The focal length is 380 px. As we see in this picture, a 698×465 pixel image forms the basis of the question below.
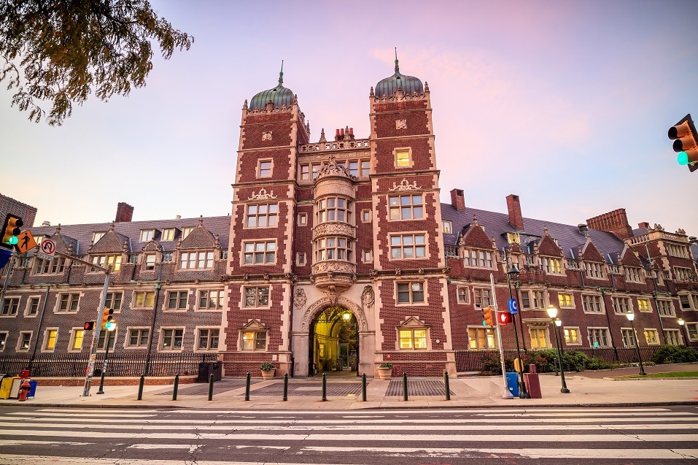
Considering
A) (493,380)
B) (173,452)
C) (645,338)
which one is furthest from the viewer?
(645,338)

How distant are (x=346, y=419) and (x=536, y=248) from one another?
112 ft

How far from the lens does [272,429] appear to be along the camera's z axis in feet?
33.6

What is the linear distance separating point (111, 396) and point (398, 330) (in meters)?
18.3

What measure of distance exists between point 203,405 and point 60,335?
3126 cm

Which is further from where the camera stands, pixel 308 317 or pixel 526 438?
pixel 308 317

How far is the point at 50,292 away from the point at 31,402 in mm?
27834

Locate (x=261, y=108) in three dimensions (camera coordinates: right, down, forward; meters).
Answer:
(-8.40, -11.89, 36.03)

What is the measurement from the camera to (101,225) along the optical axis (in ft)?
150

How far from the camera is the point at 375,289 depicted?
96.9ft

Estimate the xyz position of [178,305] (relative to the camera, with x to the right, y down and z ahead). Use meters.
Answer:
(-16.46, 7.03, 36.22)

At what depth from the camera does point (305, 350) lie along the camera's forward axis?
97.9 feet

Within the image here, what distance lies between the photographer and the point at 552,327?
1405 inches

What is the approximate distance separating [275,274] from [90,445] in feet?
72.0

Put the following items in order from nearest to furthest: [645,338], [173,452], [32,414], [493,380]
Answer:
[173,452], [32,414], [493,380], [645,338]

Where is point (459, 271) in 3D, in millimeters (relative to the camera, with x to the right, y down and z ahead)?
(10051, 3528, 34281)

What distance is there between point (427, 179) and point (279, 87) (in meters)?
18.0

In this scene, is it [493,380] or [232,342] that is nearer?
[493,380]

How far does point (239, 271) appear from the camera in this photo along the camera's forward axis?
31.6 meters

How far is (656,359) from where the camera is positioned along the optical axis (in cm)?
3803

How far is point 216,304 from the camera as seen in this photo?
3559cm

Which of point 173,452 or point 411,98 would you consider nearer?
point 173,452

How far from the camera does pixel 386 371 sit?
85.6 ft
